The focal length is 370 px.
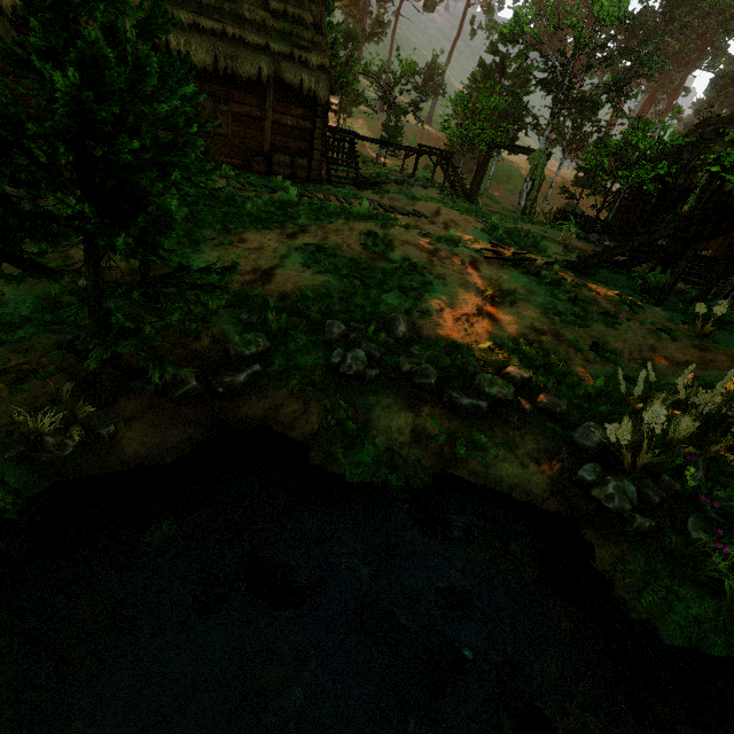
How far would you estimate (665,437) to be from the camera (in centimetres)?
441

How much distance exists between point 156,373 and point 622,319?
781cm

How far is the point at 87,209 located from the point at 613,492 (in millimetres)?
5097

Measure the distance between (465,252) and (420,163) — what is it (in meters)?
38.5

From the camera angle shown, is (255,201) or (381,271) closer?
(381,271)

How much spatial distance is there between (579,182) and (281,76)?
27.6 meters

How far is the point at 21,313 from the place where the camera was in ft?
14.6

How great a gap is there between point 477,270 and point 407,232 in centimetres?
281

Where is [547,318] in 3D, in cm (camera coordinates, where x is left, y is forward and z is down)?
(-344, 698, -93)

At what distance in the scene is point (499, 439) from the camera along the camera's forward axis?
461cm

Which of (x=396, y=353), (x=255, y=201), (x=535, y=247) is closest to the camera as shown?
(x=396, y=353)

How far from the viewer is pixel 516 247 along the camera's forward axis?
11.2 meters

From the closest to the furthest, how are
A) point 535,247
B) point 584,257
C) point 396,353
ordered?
point 396,353, point 584,257, point 535,247

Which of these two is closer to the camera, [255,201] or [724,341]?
[724,341]

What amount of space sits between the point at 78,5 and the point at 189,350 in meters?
3.14

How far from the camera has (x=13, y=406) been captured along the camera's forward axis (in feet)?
10.0

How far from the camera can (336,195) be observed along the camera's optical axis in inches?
528

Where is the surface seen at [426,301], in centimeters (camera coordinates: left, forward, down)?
(-112, 697, -125)

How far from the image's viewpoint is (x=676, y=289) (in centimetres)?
902

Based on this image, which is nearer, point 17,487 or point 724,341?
point 17,487

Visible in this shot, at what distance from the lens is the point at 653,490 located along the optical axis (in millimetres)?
3918

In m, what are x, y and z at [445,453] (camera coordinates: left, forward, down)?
(-0.90, 4.20, 0.99)

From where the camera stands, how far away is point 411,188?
60.8 ft
